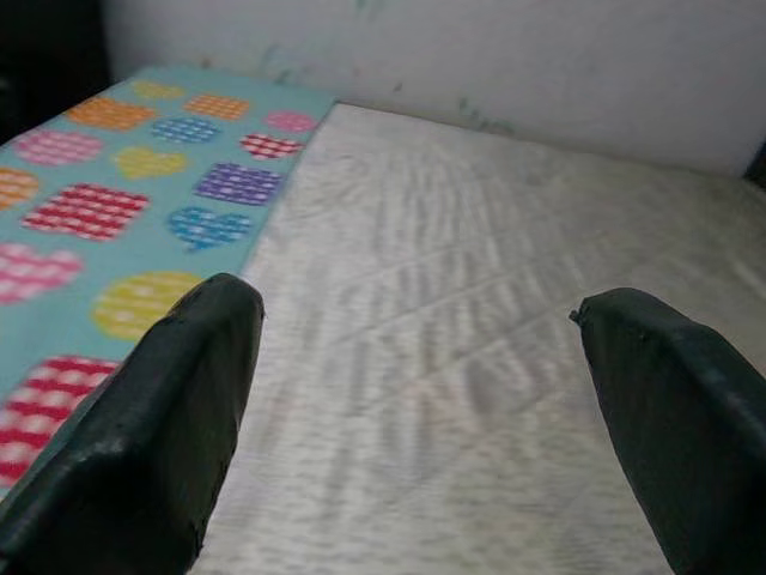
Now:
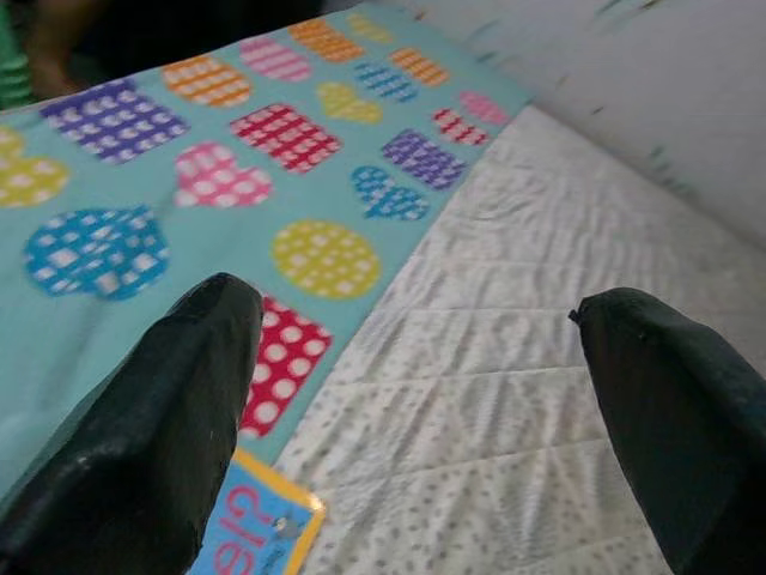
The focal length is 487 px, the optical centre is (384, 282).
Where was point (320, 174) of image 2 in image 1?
[131, 232]
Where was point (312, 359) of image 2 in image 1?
hidden
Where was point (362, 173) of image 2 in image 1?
[176, 216]
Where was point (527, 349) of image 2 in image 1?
[377, 307]
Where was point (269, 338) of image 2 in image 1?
hidden
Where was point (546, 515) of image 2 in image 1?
[427, 439]
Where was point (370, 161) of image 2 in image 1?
[182, 203]
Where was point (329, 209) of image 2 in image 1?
[148, 259]
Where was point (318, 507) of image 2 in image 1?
hidden
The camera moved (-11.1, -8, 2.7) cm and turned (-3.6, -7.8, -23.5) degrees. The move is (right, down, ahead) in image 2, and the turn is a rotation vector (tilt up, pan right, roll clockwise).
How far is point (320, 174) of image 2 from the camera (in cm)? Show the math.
In image 1: (131, 232)
Lens distortion: small
Corrected for the turn = (131, 232) rotated by (3.6, 7.8, 23.5) degrees = (250, 125)
Shift in x = 250 - 320 = -70 px
Pixels from centre = 250 - 384 = -134 px
Depth = (focal length * move right - pixels from centre * move ahead) / shift = (487 * (-11.1) - (-134) * 2.7) / (-70) = (-5405.7 - (-361.8)) / (-70) = -5043.9 / (-70) = 72.1 cm
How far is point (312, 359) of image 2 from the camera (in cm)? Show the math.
In image 1: hidden, so can't triangulate
Estimated depth: about 49.5 cm
